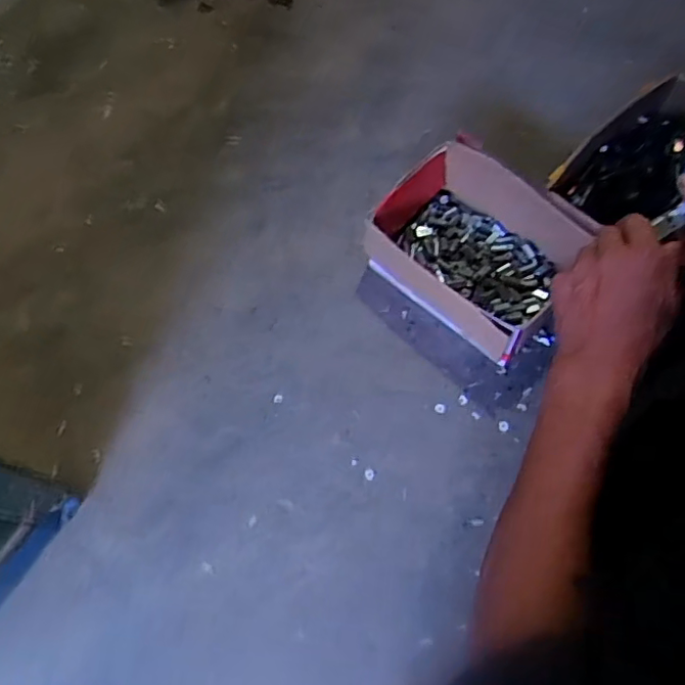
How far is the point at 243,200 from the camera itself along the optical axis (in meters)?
1.404

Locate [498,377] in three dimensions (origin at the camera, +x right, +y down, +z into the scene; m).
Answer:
(0.310, 0.070, 1.199)

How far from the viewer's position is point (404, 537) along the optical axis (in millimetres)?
1109

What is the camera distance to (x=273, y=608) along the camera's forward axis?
1059mm

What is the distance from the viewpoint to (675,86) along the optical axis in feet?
3.871

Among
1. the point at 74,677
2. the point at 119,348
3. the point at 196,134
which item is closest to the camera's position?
the point at 74,677

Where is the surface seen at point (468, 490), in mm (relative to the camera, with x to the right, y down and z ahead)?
(238, 278, 1135)

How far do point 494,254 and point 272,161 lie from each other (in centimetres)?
57.0

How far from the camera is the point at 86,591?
1094 mm

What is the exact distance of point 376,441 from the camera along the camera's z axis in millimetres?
1176

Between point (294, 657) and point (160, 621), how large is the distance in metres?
0.254

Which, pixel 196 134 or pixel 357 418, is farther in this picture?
pixel 196 134

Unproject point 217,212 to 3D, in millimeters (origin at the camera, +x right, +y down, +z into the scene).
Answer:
(-288, -300, 1386)

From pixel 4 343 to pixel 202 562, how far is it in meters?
0.652

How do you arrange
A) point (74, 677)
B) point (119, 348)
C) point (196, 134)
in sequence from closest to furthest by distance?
point (74, 677), point (119, 348), point (196, 134)

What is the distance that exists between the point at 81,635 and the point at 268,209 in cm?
94.6

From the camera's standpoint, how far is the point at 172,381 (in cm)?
125.2

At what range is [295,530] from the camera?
1.127 metres

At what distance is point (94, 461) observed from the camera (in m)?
1.175

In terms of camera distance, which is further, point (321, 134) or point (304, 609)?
point (321, 134)

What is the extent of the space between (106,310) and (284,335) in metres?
0.380

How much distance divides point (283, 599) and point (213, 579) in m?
0.136

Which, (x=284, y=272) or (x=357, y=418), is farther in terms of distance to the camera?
(x=284, y=272)
